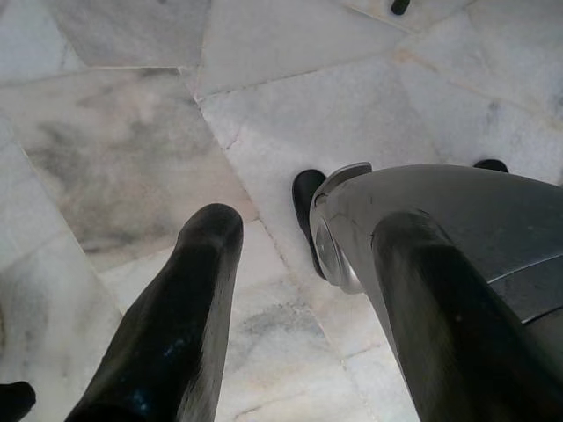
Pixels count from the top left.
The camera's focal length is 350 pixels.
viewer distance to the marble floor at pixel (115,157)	582 mm.
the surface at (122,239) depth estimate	597 mm.
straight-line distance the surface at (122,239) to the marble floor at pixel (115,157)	137 mm.
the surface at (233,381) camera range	621 mm.
